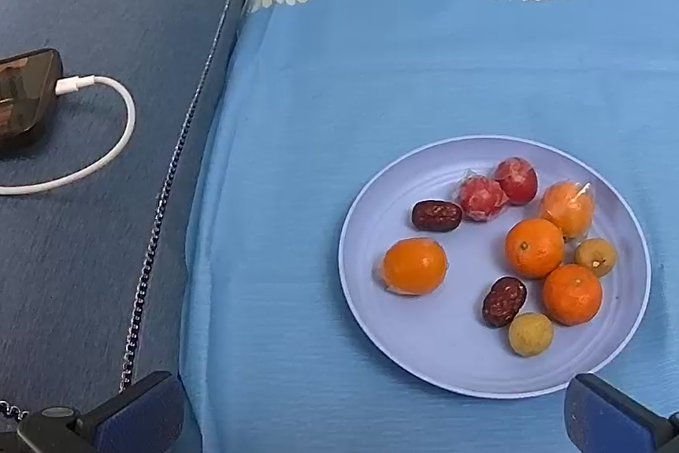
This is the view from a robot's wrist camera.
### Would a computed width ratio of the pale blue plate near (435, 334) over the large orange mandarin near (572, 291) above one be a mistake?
no

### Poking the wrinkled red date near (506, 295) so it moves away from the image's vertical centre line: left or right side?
left

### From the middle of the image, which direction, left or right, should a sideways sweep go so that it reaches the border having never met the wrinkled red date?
left

